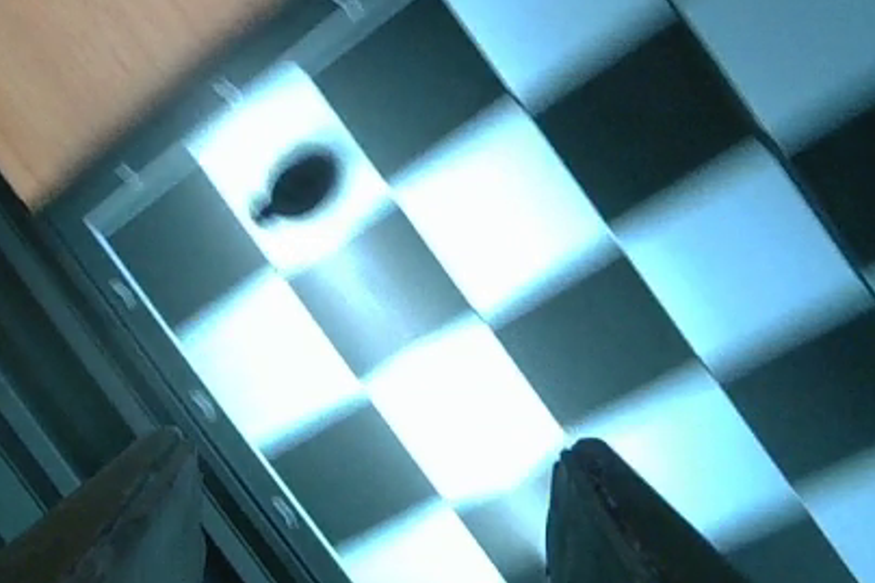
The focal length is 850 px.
Query: For the fingers to point straight at the square chessboard at (691, 128), how much horizontal and vertical travel is needed, in metres? Round it. Positive means right and up.
Result: +0.06, +0.01
Query: Looking down the gripper's axis, how far ahead of the tips is the square chessboard at (691, 128), in metres? Round it.
Result: 0.07
